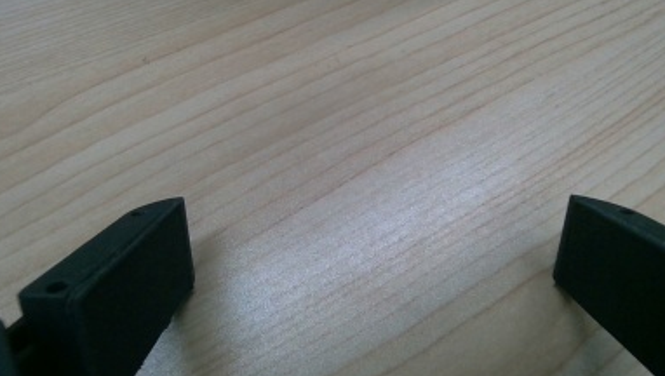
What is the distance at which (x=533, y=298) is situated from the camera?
0.082 metres

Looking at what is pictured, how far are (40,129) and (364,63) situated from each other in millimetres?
91

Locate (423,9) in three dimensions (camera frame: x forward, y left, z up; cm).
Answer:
(12.5, -3.0, 5.9)

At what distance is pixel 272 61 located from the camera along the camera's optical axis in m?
0.113

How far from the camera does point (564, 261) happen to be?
0.074 metres

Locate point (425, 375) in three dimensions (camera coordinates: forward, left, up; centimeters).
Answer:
(7.5, -1.8, -3.7)

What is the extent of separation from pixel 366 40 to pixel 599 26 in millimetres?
78

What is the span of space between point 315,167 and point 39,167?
7.0 cm

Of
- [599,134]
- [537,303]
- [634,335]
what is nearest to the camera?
[634,335]

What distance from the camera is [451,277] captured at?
8.4 cm

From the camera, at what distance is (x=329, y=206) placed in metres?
0.091

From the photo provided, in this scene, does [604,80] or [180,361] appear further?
[604,80]

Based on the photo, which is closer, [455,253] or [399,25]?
[455,253]

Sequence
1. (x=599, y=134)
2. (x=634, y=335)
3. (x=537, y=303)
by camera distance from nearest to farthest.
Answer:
(x=634, y=335), (x=537, y=303), (x=599, y=134)

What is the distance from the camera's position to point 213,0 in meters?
0.126

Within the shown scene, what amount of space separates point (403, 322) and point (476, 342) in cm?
1.5

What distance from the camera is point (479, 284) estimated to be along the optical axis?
0.083 meters

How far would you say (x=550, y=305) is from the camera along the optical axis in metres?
0.081

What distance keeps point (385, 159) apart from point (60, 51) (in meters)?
0.103

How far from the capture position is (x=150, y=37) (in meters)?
0.117

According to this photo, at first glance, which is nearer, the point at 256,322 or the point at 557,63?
the point at 256,322

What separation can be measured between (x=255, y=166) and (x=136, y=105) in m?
0.040

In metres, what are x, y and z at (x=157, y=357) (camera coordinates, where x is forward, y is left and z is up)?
(0.075, 0.035, -0.034)
